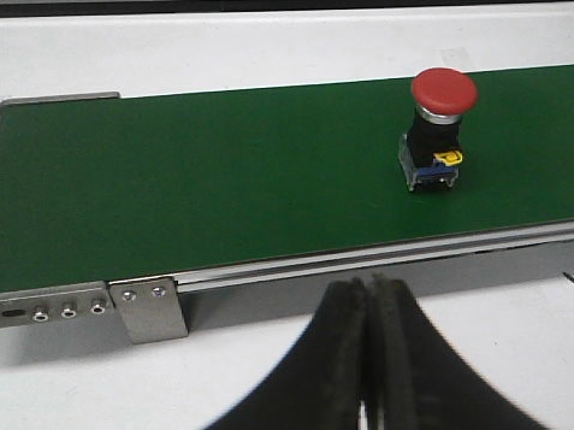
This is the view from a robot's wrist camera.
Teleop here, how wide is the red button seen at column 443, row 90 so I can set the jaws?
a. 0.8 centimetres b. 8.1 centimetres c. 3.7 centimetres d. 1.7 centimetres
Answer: c.
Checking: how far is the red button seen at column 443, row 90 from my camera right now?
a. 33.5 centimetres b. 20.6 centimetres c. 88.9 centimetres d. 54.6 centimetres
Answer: a.
